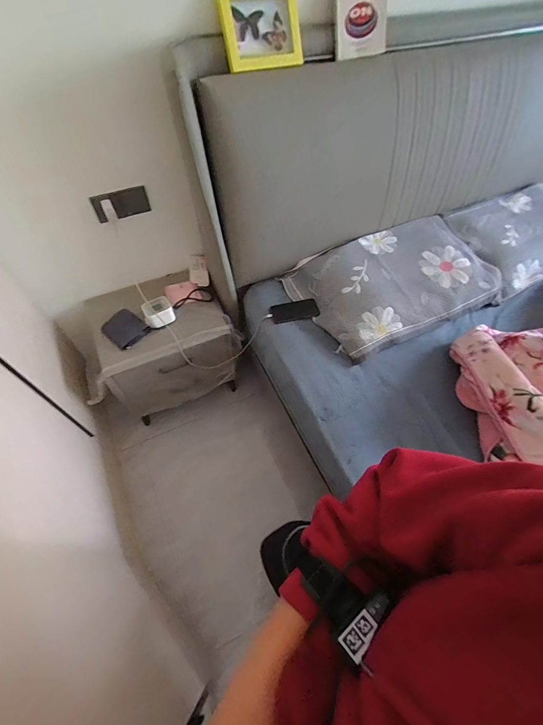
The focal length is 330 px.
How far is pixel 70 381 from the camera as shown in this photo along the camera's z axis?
1.13 metres

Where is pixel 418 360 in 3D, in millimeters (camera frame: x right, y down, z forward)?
(470, -6, 1053)

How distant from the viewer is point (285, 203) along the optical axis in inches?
49.00

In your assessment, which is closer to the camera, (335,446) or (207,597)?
(335,446)

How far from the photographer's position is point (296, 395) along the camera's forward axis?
39.41 inches

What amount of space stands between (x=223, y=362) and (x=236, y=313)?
0.20 meters

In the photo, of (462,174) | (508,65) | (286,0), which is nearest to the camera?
(286,0)

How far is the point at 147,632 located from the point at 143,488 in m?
0.54

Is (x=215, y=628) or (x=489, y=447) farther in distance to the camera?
(x=215, y=628)

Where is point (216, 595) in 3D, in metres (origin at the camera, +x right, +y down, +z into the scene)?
(-0.186, 0.793, 1.124)

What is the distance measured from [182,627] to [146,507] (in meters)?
0.39

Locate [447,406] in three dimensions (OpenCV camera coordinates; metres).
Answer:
(0.520, 0.129, 0.972)

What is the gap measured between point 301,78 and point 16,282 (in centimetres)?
102.4

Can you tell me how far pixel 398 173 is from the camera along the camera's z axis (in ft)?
3.56

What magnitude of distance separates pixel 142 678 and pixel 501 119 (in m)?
1.78

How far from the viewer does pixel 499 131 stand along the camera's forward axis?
1136mm

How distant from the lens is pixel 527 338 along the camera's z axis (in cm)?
91.4

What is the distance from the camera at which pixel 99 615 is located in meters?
0.66

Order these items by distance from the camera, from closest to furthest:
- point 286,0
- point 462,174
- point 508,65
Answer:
1. point 286,0
2. point 508,65
3. point 462,174

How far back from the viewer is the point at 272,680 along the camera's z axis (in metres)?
0.29

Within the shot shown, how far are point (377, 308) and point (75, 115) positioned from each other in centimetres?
100.2

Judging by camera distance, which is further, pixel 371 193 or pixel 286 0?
pixel 371 193

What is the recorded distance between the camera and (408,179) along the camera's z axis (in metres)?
1.12
